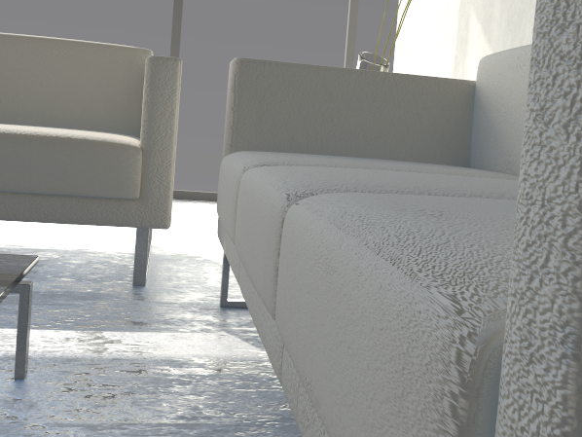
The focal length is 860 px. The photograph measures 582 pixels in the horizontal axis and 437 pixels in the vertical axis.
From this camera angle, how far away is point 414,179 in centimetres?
112

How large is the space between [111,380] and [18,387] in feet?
0.47

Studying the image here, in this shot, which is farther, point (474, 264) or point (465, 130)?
point (465, 130)

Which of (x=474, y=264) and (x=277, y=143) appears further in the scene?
(x=277, y=143)

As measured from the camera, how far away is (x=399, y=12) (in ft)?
12.4

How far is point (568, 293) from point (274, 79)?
1788mm

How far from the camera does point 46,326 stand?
5.88 ft

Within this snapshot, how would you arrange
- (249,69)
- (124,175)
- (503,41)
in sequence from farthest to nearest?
(503,41) > (124,175) > (249,69)

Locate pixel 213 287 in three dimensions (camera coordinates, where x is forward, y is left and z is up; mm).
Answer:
(2318, 202, -181)

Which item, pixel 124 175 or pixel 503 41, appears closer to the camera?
pixel 124 175

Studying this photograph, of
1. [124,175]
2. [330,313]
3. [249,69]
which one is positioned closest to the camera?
[330,313]

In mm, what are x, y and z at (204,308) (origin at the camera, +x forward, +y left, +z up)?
(2058, 199, -208)

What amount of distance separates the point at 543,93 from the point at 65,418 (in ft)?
3.59

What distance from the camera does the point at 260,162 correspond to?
4.99 ft

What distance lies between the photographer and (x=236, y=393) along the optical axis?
4.67 feet

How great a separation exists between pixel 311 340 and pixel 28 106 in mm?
2289

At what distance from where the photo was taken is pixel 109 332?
1774mm

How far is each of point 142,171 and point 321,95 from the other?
0.52 metres

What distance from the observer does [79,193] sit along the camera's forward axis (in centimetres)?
220

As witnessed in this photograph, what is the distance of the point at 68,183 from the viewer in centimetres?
219

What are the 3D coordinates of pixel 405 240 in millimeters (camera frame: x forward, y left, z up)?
(514, -69, -13)

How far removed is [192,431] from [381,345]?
833 mm

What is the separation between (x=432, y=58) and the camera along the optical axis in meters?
3.24
